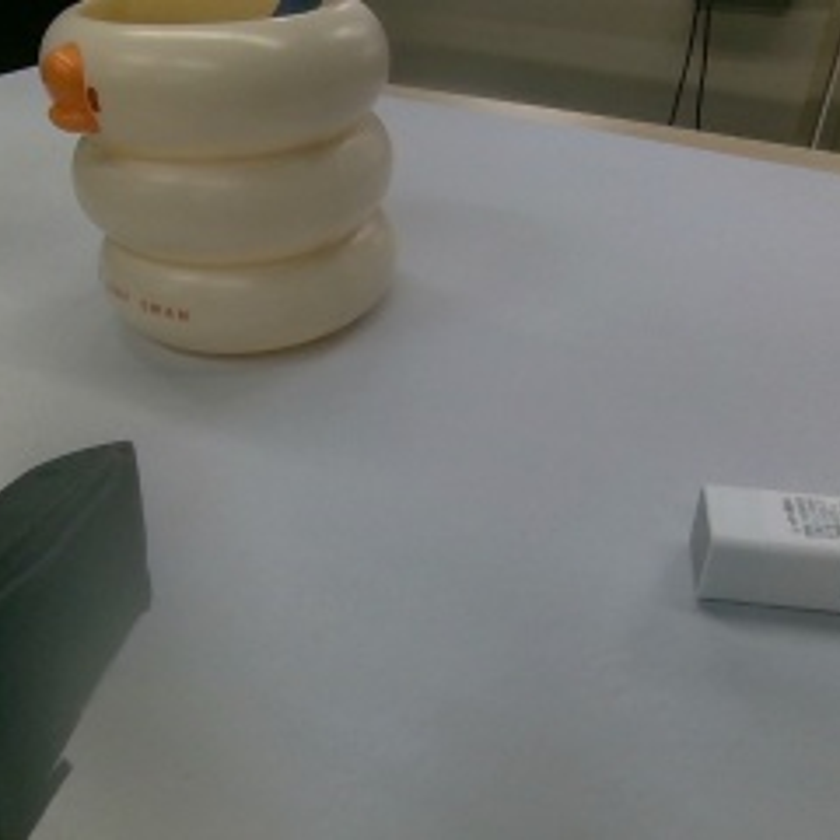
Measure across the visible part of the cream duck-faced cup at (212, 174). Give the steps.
Physical span ≈ 9.4 cm
Edges: (75, 180), (390, 168)
Apparent span = √((390 - 75)² + (180 - 168)²) = 315 px
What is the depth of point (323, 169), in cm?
22.1
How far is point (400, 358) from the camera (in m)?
0.248
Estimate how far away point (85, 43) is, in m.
0.196
